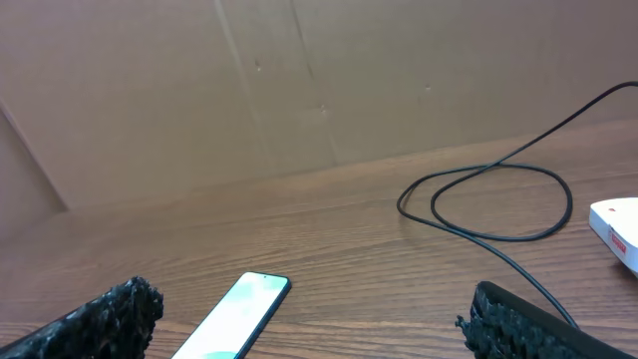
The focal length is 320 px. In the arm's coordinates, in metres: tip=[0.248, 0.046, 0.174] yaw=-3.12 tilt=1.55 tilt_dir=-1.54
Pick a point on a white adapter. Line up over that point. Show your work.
White adapter: pixel (614, 212)
Where the gripper would land: below the image
Gap right in the image ≈ 0.245 m
Gap up in the image ≈ 0.190 m
Image right, in the arm's axes = (cos(yaw), sin(yaw)) = (cos(-3.12), sin(-3.12)) = (-1.000, -0.022)
Image up, in the arm's axes = (-sin(yaw), cos(yaw)) = (0.022, -1.000)
Move = gap right × image right + gap up × image up = 0.245 × (-1.000, -0.022) + 0.190 × (0.022, -1.000) = (-0.241, -0.195) m
Goal = tip + move = (0.248, 0.046) + (-0.241, -0.195) = (0.007, -0.149) m
Length of the move = √((-0.241)² + (-0.195)²) = 0.310 m
Lined up before the move (within 0.02 m)? 0.310 ≥ 0.02, so no
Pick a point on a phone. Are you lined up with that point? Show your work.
Phone: pixel (224, 335)
Where the gripper would land: below the image
Gap right in the image ≈ -0.153 m
Gap up in the image ≈ 0.158 m
Image right, in the arm's axes = (cos(yaw), sin(yaw)) = (cos(-3.12), sin(-3.12)) = (-1.000, -0.022)
Image up, in the arm's axes = (-sin(yaw), cos(yaw)) = (0.022, -1.000)
Move = gap right × image right + gap up × image up = -0.153 × (-1.000, -0.022) + 0.158 × (0.022, -1.000) = (0.156, -0.155) m
Goal = tip + move = (0.248, 0.046) + (0.156, -0.155) = (0.404, -0.109) m
Length of the move = √(0.156² + (-0.155)²) = 0.220 m
Lined up (within 0.02 m)? 0.220 ≥ 0.02, so no
